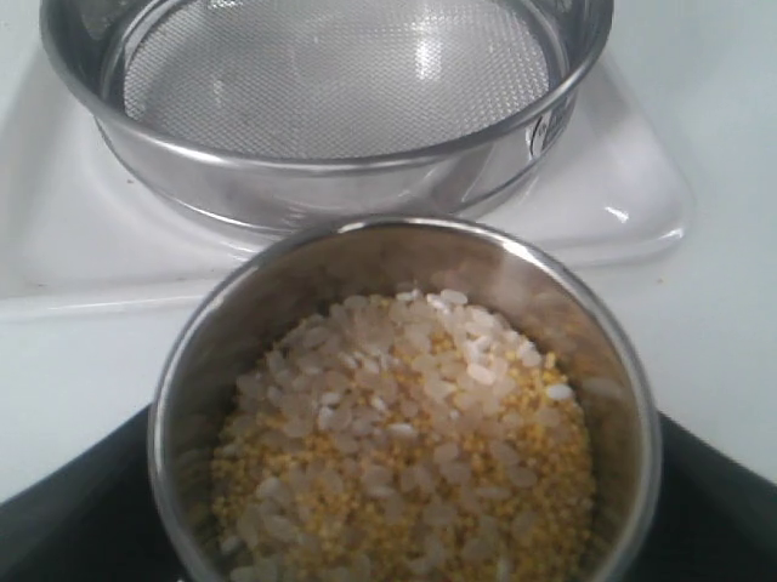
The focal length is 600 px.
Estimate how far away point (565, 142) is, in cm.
25.2
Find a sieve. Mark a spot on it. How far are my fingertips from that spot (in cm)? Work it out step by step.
Where the fingertips would meet: at (394, 423), depth: about 12.0 cm
Sieve: at (271, 115), depth: about 25.7 cm
Ahead = object depth - fingertip depth = 25.7 - 12.0 = 13.7 cm
Right of the fingertips: about -5.1 cm
Down from the fingertips: about -9.6 cm
Total distance = sqrt(ahead^2 + right^2 + down^2) = sqrt(13.7^2 + (-5.1)^2 + (-9.6)^2) = 17.5 cm
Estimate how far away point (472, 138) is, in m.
0.180
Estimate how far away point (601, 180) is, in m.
0.237
